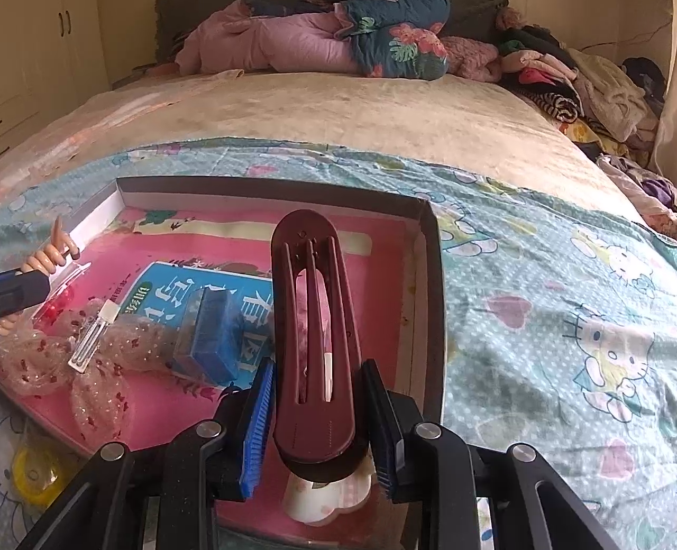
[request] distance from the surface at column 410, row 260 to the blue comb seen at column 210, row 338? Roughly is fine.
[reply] Straight line: 0.15 metres.
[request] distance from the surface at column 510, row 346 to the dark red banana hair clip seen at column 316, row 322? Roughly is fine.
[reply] Straight line: 0.13 metres.
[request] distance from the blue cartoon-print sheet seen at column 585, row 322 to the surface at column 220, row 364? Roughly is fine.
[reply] Straight line: 0.25 metres.
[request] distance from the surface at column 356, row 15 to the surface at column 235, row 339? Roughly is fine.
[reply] Straight line: 1.15 metres.
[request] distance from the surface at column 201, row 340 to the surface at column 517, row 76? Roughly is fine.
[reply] Straight line: 1.66 metres.
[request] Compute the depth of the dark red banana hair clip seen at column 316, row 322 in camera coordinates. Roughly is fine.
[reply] 0.12 metres, roughly.
